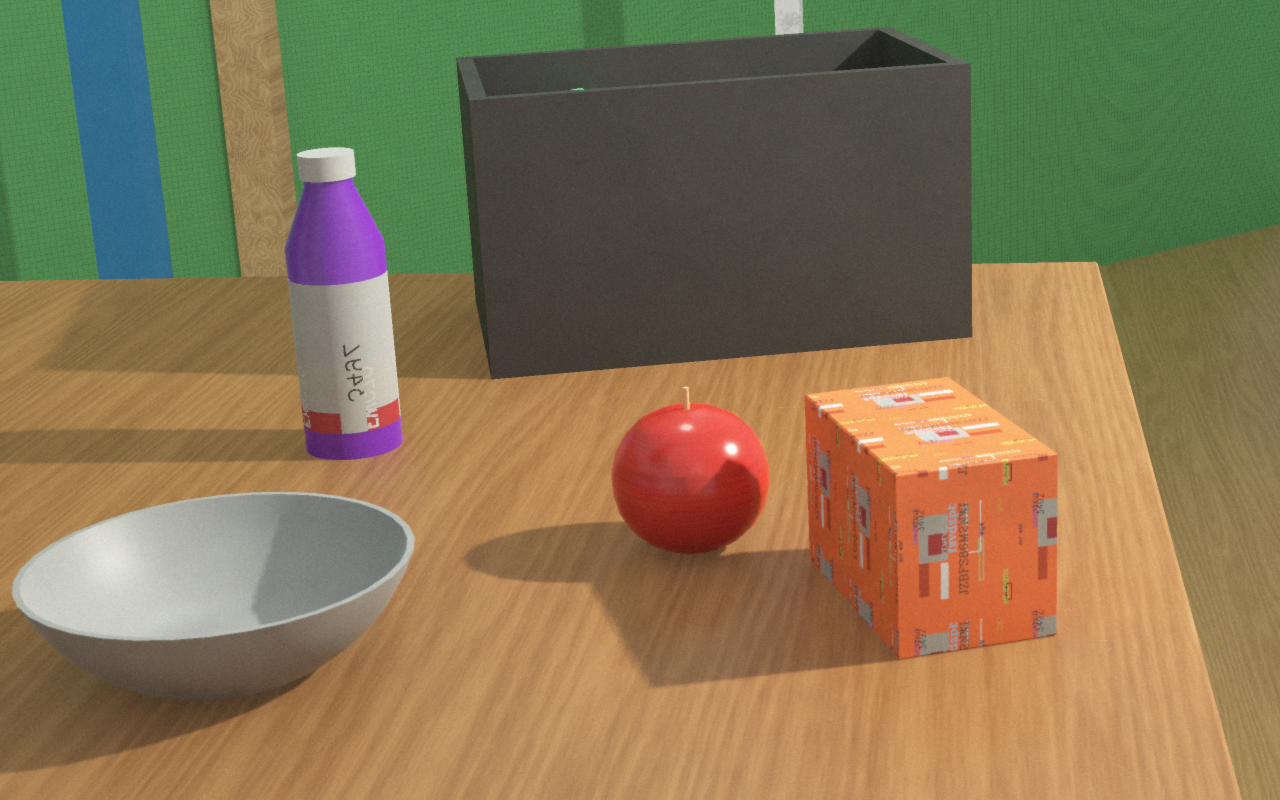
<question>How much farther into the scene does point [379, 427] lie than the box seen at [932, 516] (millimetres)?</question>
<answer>How much farther point [379, 427] is than the box seen at [932, 516] from the camera: 299 millimetres.</answer>
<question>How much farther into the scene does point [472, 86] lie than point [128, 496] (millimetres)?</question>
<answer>How much farther point [472, 86] is than point [128, 496] from the camera: 175 millimetres.</answer>
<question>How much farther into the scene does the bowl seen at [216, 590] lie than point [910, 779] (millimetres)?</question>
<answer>How much farther the bowl seen at [216, 590] is than point [910, 779] from the camera: 176 millimetres.</answer>
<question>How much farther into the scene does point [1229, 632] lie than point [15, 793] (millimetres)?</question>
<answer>How much farther point [1229, 632] is than point [15, 793] from the camera: 2158 millimetres.</answer>
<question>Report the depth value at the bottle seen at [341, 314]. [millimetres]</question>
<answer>The estimated depth of the bottle seen at [341, 314] from the camera is 1072 millimetres.</answer>
